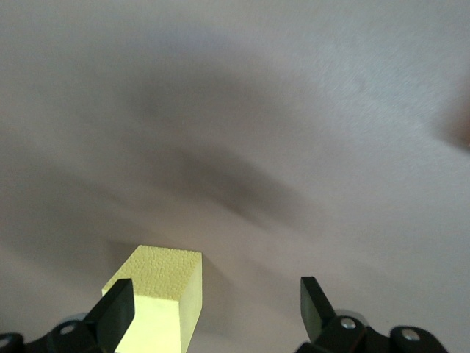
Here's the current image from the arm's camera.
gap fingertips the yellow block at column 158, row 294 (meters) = 0.065
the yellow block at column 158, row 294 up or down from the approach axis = down
